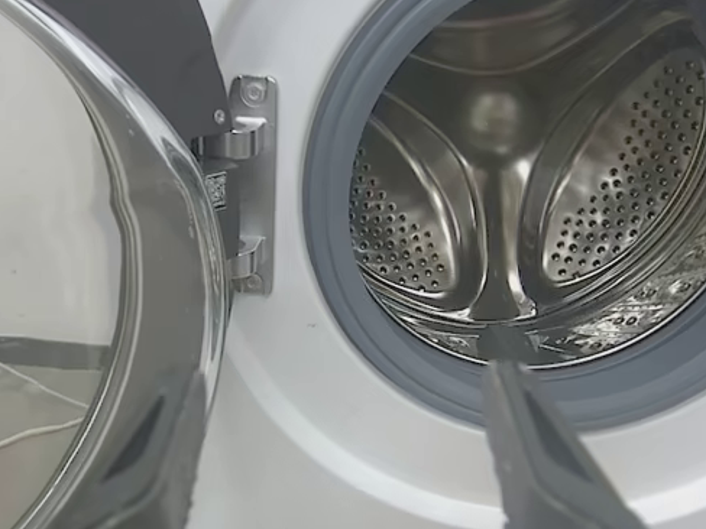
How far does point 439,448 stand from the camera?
52.6cm

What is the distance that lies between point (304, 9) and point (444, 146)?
40.8 centimetres

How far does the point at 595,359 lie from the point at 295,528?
0.27 metres

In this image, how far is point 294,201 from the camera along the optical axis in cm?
47.2

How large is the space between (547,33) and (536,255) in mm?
251

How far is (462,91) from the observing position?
0.81m

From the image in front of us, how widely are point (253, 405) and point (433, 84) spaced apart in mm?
453

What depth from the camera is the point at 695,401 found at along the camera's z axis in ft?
1.64

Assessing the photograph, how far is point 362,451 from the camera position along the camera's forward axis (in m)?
0.53

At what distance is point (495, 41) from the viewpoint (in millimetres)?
771

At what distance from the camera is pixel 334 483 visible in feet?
1.71

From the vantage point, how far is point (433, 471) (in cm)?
53.2

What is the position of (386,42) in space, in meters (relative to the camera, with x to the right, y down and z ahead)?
(0.020, -0.129, 0.435)

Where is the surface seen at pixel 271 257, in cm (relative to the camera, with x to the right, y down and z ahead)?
(-5.6, -0.3, 48.5)

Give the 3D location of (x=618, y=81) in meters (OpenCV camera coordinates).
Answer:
(0.288, -0.197, 0.794)

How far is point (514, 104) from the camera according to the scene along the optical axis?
2.667 ft

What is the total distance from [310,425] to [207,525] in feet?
0.40

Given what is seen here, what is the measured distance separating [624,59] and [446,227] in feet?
0.86
